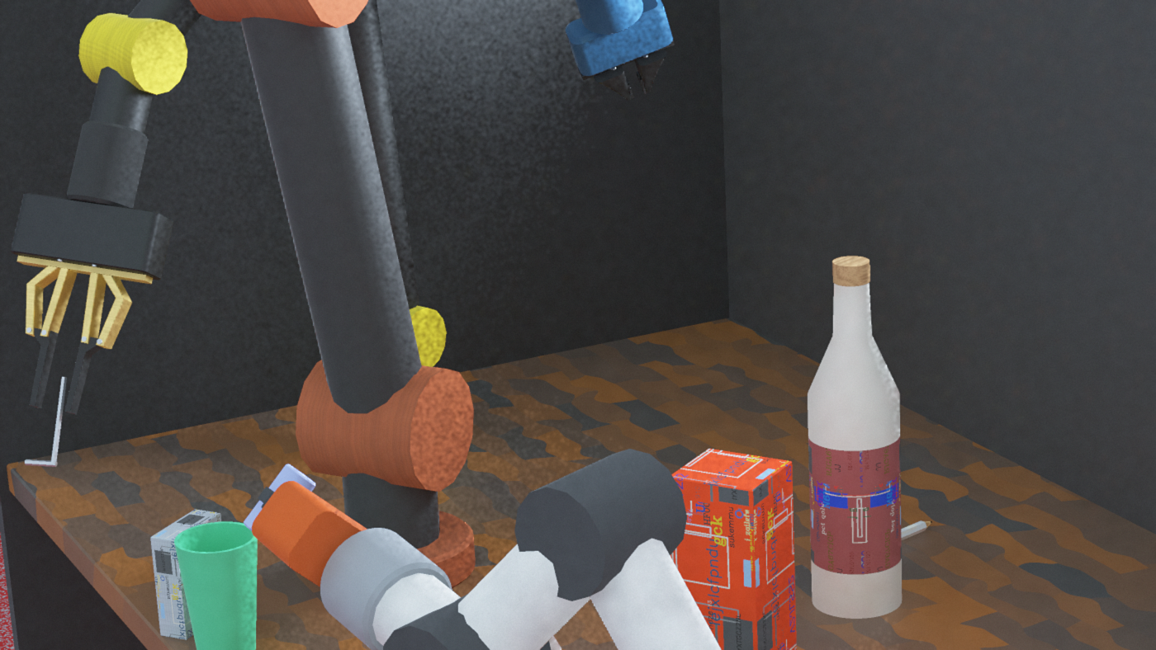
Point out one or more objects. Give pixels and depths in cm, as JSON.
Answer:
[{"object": "cup", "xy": [220, 584], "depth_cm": 219.4}, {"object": "hex key", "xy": [56, 434], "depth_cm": 233.5}]

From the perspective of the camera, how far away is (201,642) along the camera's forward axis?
222.2cm

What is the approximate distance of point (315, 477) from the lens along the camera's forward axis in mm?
2631

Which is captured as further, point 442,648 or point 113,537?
point 113,537

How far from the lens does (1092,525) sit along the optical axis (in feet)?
7.941

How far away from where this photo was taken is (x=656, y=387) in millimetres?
2836

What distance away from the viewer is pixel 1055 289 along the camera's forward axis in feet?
8.090

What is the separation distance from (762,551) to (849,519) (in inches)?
8.14

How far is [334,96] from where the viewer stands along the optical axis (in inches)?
85.01

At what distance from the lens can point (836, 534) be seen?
88.01 inches

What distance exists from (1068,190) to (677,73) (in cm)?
63.5

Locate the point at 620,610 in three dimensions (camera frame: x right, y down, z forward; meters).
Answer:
(0.027, 0.181, 1.708)

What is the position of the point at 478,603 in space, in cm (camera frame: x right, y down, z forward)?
(-6.4, 18.0, 174.0)

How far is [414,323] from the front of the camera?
2631mm

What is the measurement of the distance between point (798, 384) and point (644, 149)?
0.324 metres

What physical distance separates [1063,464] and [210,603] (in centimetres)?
81.6

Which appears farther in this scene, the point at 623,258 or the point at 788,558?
the point at 623,258

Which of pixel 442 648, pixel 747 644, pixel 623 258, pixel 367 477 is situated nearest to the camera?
pixel 442 648
